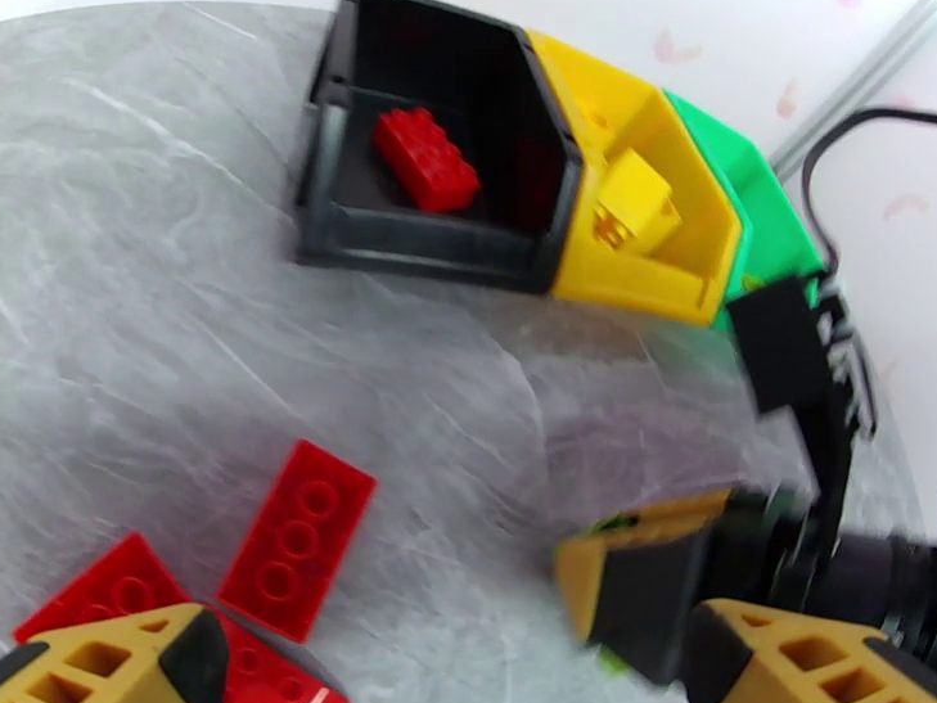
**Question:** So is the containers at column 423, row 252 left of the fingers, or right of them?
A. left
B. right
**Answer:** A

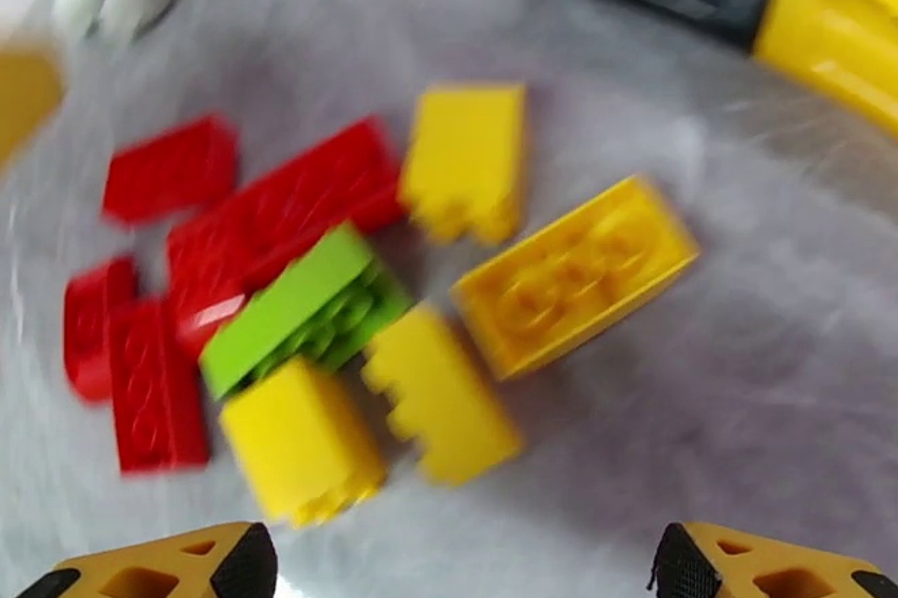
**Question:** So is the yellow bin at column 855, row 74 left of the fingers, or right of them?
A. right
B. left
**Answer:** A

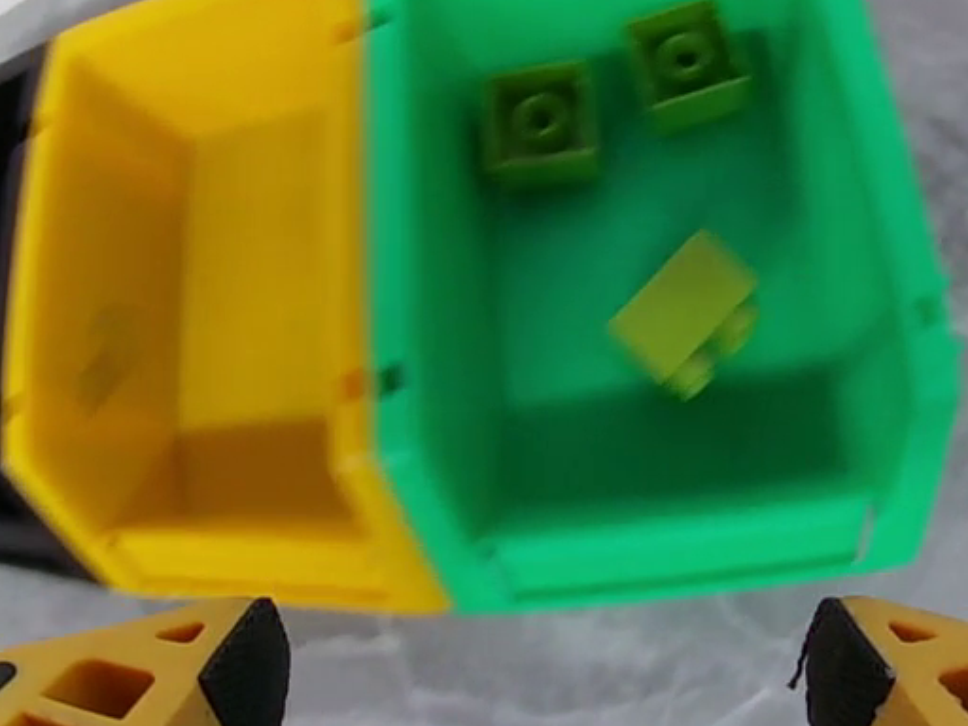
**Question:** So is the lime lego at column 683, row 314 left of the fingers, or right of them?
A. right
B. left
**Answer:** A

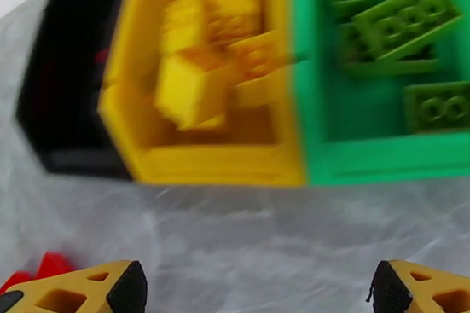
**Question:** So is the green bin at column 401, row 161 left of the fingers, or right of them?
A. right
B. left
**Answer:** A

